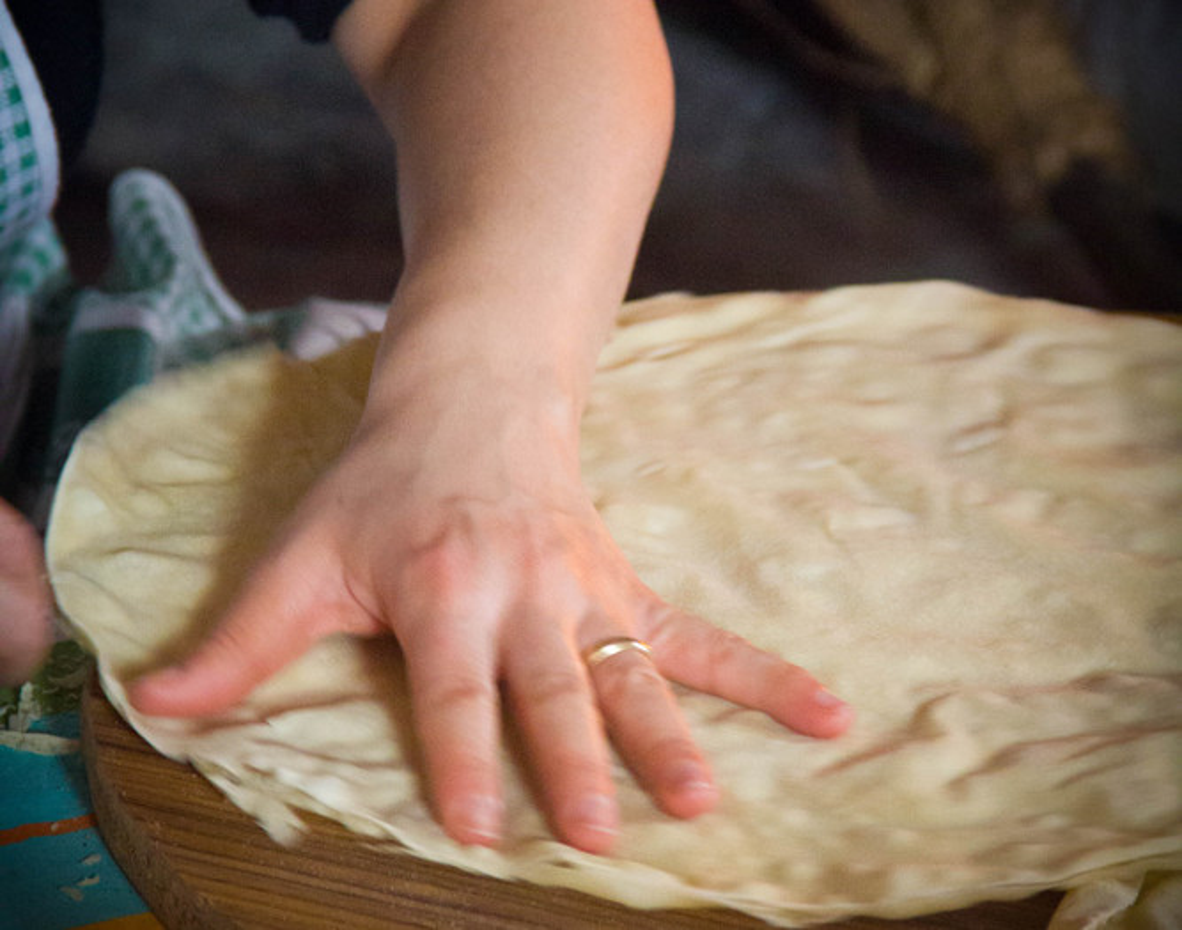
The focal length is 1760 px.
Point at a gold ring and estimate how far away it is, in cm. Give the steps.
Position in the image: (614, 649)
Edges: (583, 656), (647, 643)
Apparent span = sqrt((647 - 583)**2 + (656 - 643)**2) = 65 px
Real span ~ 1.9 cm
Depth = focal length * real span / apparent span = 1760 * 1.9 / 65 = 51.4 cm
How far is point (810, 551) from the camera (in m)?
0.601
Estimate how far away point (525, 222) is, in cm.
60.6
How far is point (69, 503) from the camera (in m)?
0.588
